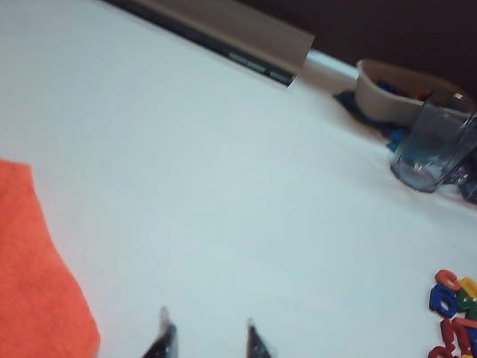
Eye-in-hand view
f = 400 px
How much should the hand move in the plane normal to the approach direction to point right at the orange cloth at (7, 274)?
Move 11.6 centimetres left and 7.1 centimetres down.

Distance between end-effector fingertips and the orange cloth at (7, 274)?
Around 16.1 centimetres, I'd say.

